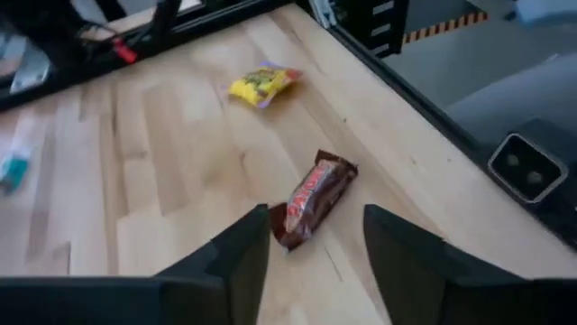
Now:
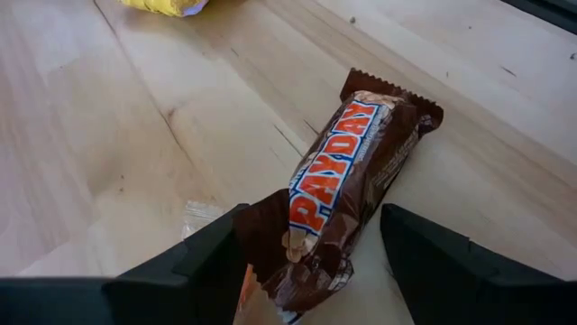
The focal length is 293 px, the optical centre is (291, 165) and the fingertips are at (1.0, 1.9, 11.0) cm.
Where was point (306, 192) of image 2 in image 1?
[294, 203]
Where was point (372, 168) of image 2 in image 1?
[321, 195]
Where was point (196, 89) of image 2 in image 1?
[256, 144]
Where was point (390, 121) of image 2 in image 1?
[331, 174]
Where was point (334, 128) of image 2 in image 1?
[309, 175]
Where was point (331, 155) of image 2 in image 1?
[305, 189]
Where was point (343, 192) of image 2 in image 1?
[307, 204]
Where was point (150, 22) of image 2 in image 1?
[241, 103]
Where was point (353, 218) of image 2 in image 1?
[313, 216]
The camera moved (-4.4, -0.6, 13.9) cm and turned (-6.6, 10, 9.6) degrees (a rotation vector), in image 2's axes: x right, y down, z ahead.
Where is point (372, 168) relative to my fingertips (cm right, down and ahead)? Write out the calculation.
In image 1: (321, 195)
Lens distortion: small
With the camera's turn undone = (321, 195) rotated by (6.6, -10, -9.6) degrees = (272, 160)
Shift in x = 272 − 372 = -100 px
Pixels from centre = 272 − 291 = -19 px
Depth = (focal length × move right − pixels from centre × move ahead) / shift = (293 × (-4.4) − (-19) × 13.9) / (-100) = (-1289.2 − (-264.1)) / (-100) = -1025.1 / (-100) = 10.3 cm
Right of the camera = (x − centre x) × depth / focal length = (372 − 291) × 10.3 / 293 = 2.8 cm
Down from the camera = (y − centre y) × depth / focal length = (168 − 165) × 10.3 / 293 = 0.1 cm
From the fingertips = (right, down, depth) − fingertips = (2.8, 0.1, 10.3) − (1.0, 1.9, 11.0) = (1.8, -1.8, -0.7) cm
Between the fingers? no
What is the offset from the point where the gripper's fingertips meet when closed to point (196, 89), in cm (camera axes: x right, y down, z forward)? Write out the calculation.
In image 1: (256, 144)
Lens distortion: small
With the camera's turn undone = (256, 144) rotated by (6.6, -10, -9.6) degrees = (196, 119)
Shift in y = 119 − 89 = 30 px
Pixels from centre = 119 − 165 = -46 px
Depth = (focal length × move down − pixels from centre × move ahead) / shift = (293 × (-0.6) − (-46) × 13.9) / 30 = (-175.8 − (-639.4)) / 30 = 463.6 / 30 = 15.5 cm
Right of the camera = (x − centre x) × depth / focal length = (196 − 291) × 15.5 / 293 = -5.0 cm
Down from the camera = (y − centre y) × depth / focal length = (89 − 165) × 15.5 / 293 = -4.0 cm
From the fingertips = (right, down, depth) − fingertips = (-5.0, -4.0, 15.5) − (1.0, 1.9, 11.0) = (-6.0, -5.9, 4.5) cm
Between the fingers? no
